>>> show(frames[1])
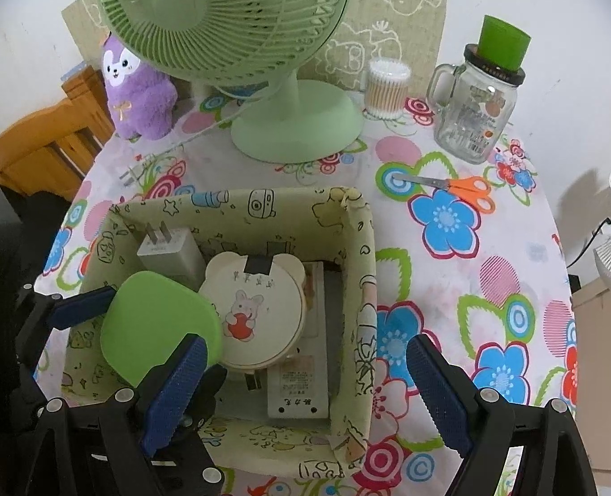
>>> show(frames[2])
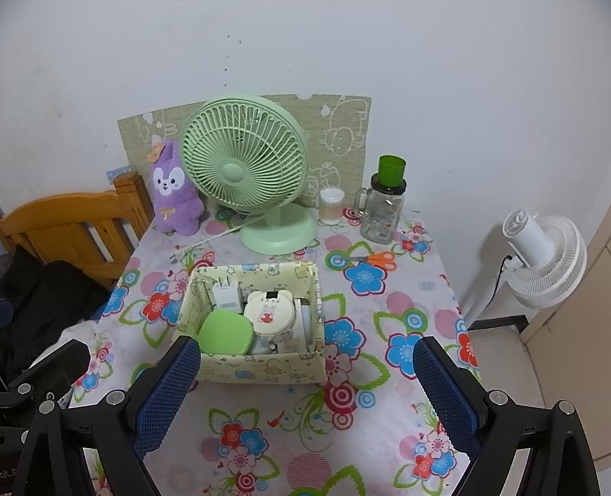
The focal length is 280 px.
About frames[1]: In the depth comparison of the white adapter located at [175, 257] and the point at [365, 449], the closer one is the point at [365, 449].
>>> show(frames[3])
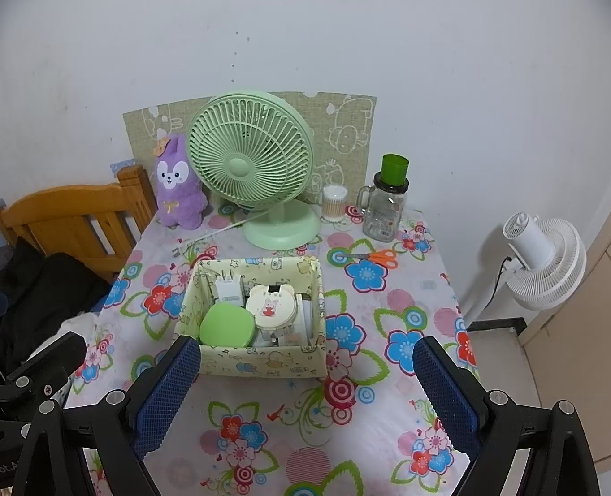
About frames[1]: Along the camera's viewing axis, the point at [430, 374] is 0.086 meters out.
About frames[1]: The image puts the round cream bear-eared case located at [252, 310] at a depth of 0.164 meters.
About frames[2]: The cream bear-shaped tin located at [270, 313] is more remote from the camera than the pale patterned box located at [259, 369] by 0.070 meters.
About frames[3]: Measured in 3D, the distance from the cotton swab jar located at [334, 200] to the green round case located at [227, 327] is 0.364 meters.
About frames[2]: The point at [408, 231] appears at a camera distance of 0.620 meters.
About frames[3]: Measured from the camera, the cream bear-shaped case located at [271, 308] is 0.387 meters away.
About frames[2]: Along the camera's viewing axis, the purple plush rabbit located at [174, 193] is 0.558 meters out.
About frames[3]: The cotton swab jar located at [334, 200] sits 0.601 meters from the camera.
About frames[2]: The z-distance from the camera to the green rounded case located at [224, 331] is 0.365 meters.
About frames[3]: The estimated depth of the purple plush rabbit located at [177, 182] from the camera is 0.559 meters.
